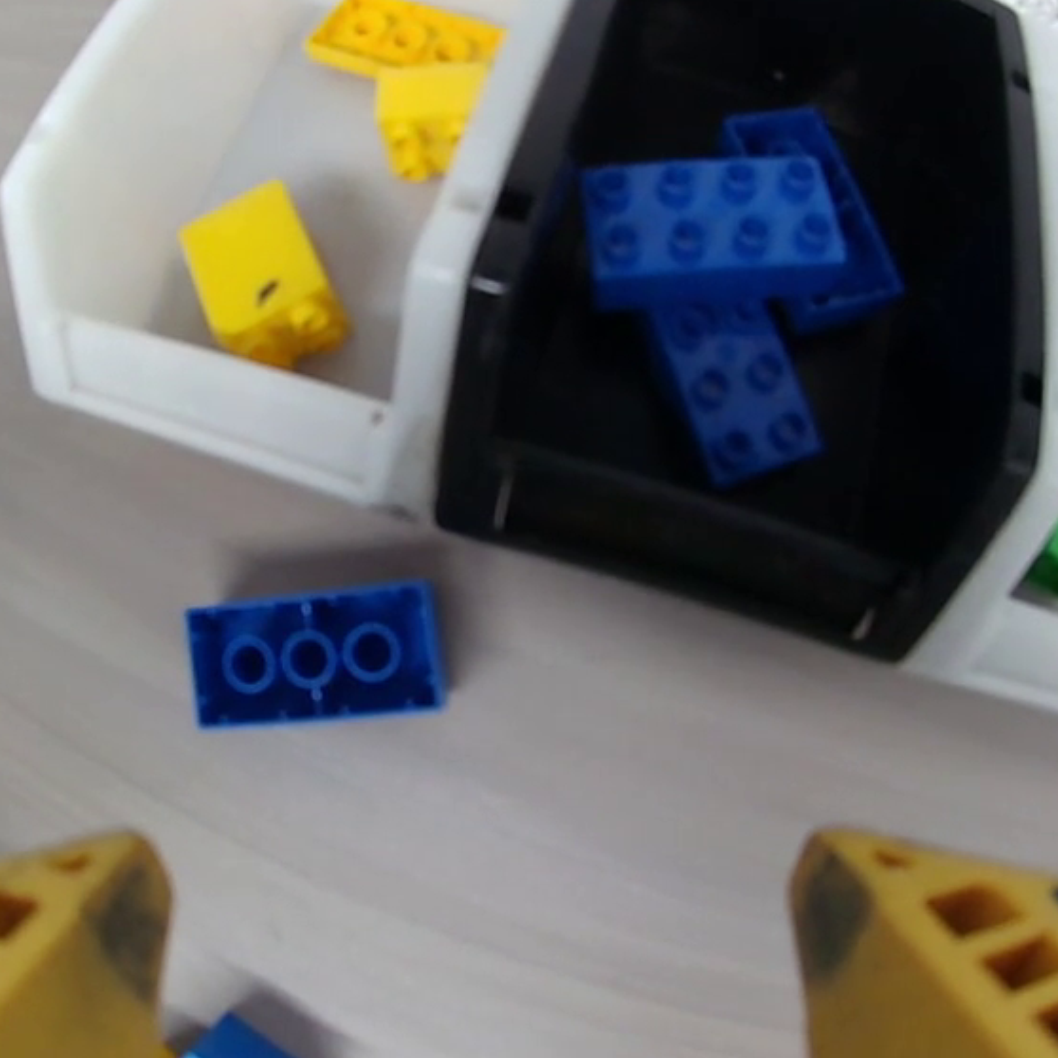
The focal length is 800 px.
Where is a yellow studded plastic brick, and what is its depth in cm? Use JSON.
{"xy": [376, 33], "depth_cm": 22.4}
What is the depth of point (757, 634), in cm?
20.3
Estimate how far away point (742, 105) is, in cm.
22.6
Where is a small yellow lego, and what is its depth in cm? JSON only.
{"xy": [270, 304], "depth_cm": 19.1}
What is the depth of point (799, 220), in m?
0.172
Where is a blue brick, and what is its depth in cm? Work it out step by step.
Position in the image: (328, 653)
Opposite edges: (309, 595), (323, 719)
Span in pixels = √((323 − 309)² + (719 − 595)²) = 125 px
Actual span ≈ 3.1 cm
Depth = focal length × actual span / span in pixels = 800 × 3.1 / 125 = 19.8 cm
